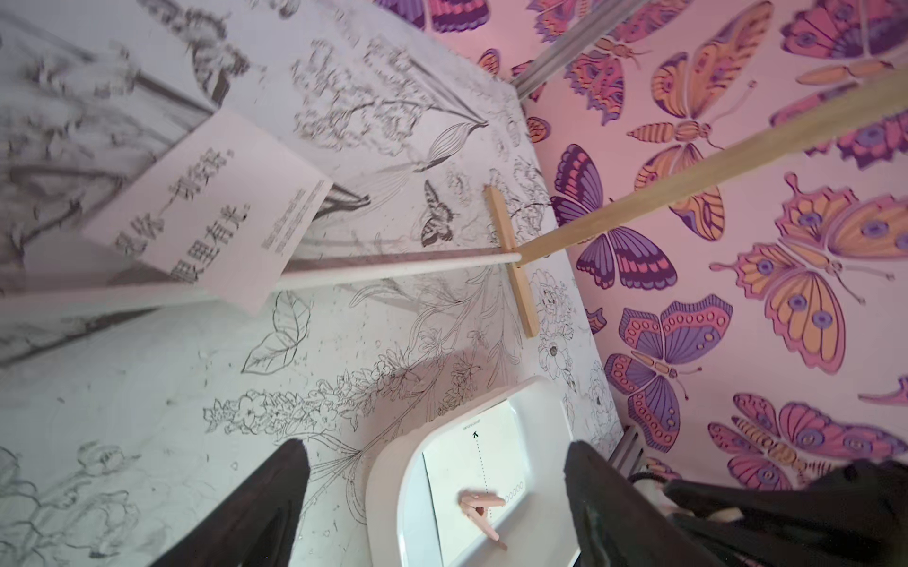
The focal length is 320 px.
Left/right offset of the white dowel at 323,276 with respect to the end effector?
(A) 9.8 centimetres left
(B) 9.8 centimetres right

A

How far does the TCP still need to travel forward to reach the level of the white dowel at 323,276?
(A) 33.7 centimetres
(B) 17.9 centimetres
(C) 9.5 centimetres

B

